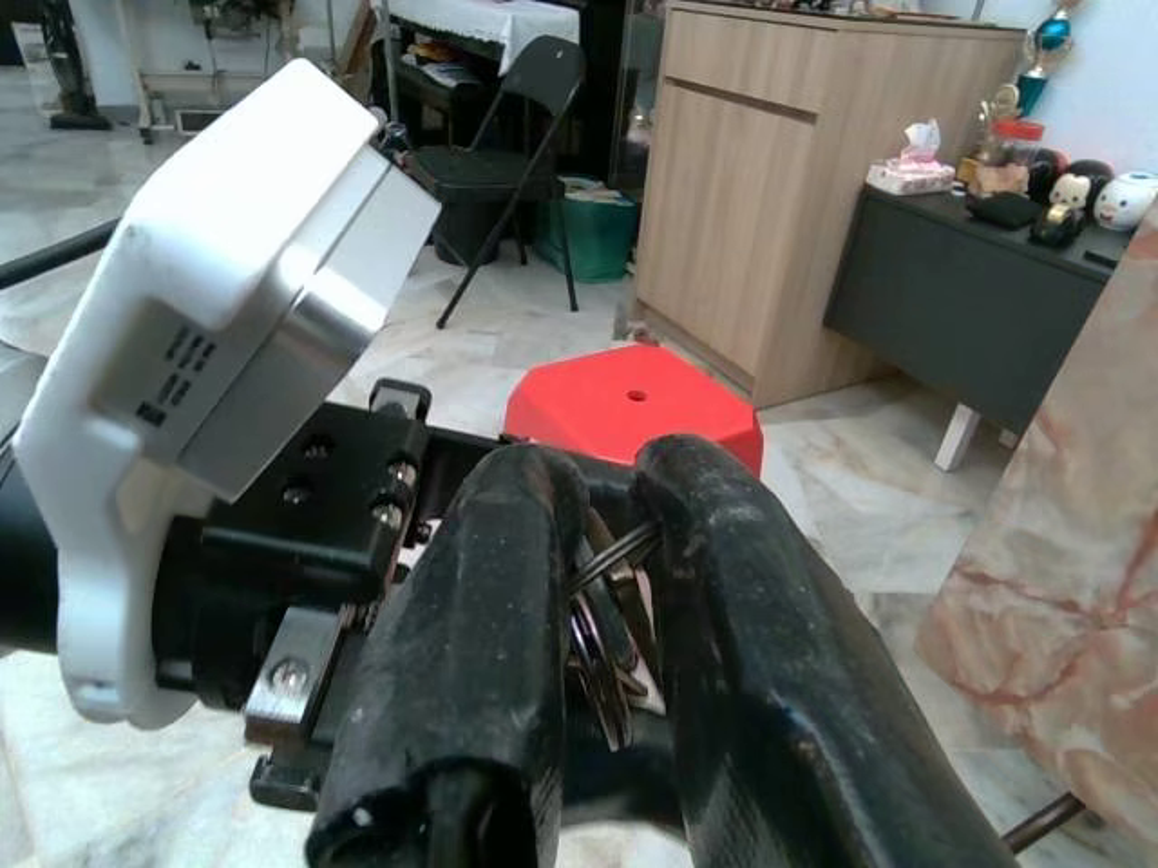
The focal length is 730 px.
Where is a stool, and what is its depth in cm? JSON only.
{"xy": [597, 405], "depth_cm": 90.6}
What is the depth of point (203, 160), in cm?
8.0
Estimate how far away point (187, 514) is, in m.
0.114
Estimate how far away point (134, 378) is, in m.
0.085
